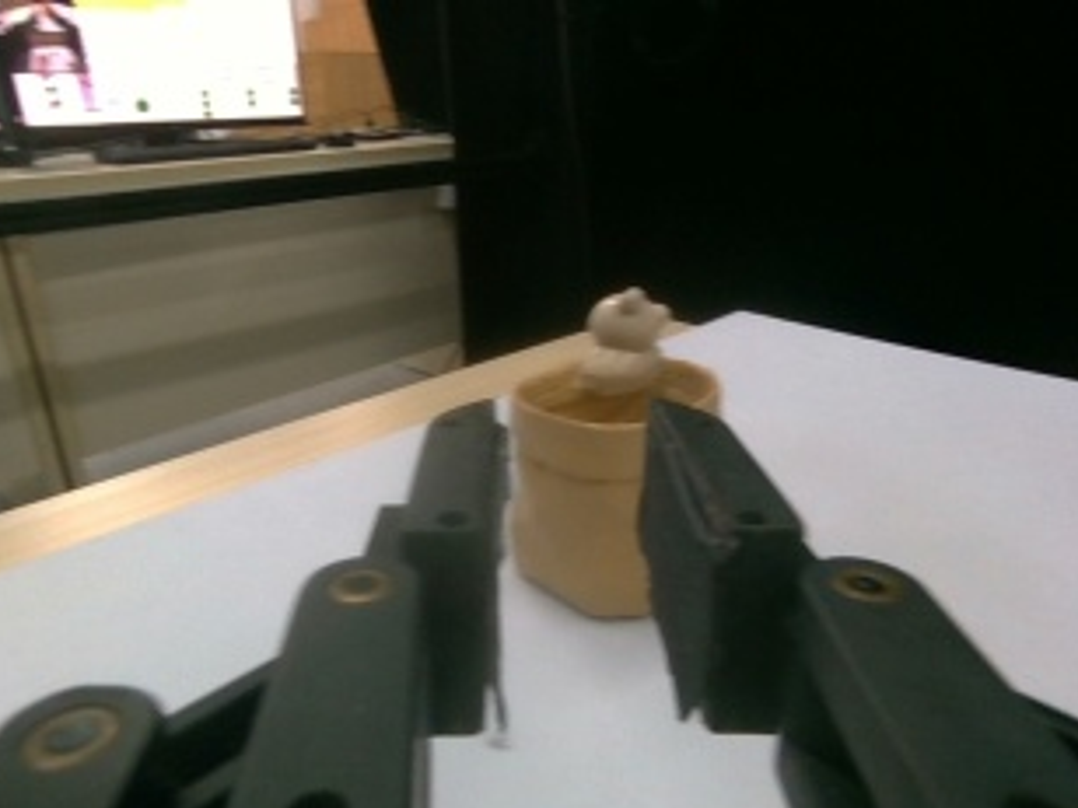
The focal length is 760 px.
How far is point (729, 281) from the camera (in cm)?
104.8
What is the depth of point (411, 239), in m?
1.70
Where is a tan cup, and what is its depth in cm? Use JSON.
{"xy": [575, 428], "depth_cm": 24.2}
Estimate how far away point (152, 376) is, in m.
1.40
